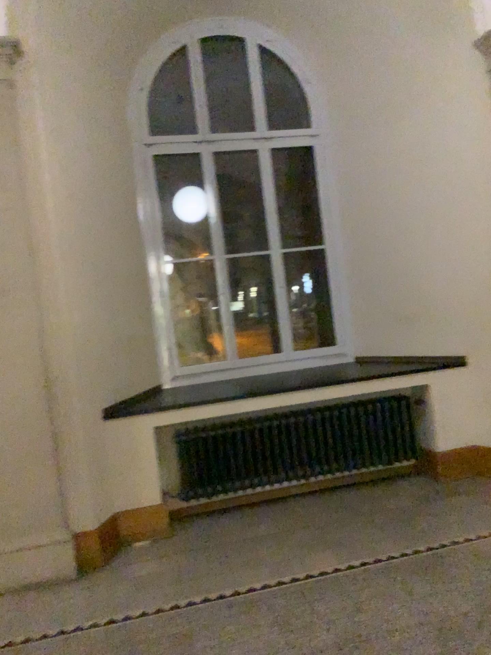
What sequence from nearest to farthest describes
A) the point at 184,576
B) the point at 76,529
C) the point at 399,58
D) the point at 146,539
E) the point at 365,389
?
the point at 184,576
the point at 76,529
the point at 146,539
the point at 365,389
the point at 399,58

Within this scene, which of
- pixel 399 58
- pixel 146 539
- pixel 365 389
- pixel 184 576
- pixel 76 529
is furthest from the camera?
pixel 399 58

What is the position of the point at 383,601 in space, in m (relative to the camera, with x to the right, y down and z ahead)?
(0.67, 1.36, 2.64)

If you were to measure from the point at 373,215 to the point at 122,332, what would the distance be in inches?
94.7

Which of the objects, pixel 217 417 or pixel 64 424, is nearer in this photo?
pixel 64 424

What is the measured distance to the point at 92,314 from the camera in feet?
12.5

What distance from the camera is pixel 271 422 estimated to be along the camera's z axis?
13.4 ft

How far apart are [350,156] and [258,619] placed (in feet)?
12.7

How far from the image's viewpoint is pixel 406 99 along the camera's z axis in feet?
14.7

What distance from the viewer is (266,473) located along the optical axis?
412cm

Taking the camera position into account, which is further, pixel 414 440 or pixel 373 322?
pixel 373 322

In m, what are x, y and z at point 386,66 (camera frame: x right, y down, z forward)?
(1.19, -2.13, 4.61)

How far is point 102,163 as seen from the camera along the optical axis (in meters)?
4.25

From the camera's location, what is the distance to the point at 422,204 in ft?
14.7

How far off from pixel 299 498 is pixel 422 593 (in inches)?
62.5

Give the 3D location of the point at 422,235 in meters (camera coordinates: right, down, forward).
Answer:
(1.46, -0.70, 4.50)

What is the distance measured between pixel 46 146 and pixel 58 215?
0.44 metres

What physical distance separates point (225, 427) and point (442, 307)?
200 centimetres

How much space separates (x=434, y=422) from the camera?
4367 millimetres

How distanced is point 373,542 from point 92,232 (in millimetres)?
2794

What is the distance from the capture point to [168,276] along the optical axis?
16.3 ft

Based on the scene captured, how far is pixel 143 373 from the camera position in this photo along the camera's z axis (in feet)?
15.1

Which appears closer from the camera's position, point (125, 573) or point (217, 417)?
point (125, 573)
